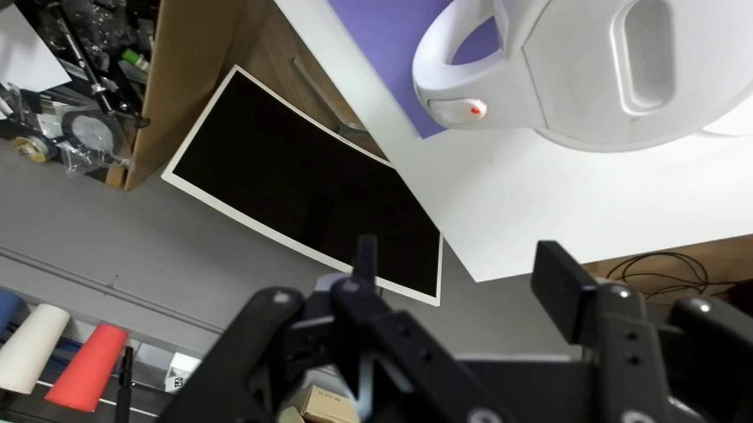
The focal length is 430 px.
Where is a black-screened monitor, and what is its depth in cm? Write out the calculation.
Position in the image: (306, 182)
Opposite edges: (197, 120), (441, 276)
Apparent size = sqrt((441 - 197)^2 + (276 - 120)^2) = 290 px
Actual size ≈ 73.6 cm
Depth = focal length * actual size / apparent size = 430 * 73.6 / 290 = 109.1 cm
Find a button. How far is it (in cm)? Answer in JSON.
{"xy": [453, 110], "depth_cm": 23.6}
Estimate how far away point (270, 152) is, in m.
1.086
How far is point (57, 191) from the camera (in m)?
0.925
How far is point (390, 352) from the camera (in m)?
0.088
